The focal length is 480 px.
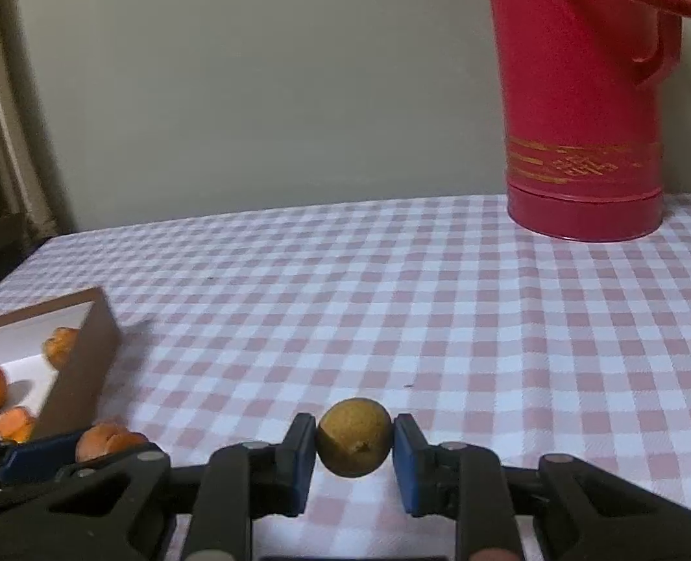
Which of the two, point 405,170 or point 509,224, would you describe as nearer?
point 509,224

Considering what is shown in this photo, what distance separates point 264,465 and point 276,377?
0.180 metres

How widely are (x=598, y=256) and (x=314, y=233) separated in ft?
0.848

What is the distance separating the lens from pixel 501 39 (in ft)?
1.144

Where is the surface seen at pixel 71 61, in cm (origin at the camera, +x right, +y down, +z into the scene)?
(-40.4, -32.8, 57.9)

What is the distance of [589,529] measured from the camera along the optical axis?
0.058 m

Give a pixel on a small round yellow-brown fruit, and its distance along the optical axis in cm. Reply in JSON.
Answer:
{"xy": [355, 436], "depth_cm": 12.7}

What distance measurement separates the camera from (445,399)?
0.772ft

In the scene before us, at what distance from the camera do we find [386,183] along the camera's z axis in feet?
1.787

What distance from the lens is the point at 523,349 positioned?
0.257 m

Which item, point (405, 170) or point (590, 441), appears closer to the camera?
point (590, 441)

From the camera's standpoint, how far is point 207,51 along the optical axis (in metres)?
0.524

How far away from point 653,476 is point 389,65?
451mm

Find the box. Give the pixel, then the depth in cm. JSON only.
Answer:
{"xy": [86, 350], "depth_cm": 28.4}

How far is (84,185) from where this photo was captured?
26.65 inches

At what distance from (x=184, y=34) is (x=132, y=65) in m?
0.095

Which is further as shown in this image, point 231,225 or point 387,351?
point 231,225

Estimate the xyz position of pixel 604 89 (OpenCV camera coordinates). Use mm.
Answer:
(188, -143, 299)

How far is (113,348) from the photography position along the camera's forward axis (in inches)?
13.06
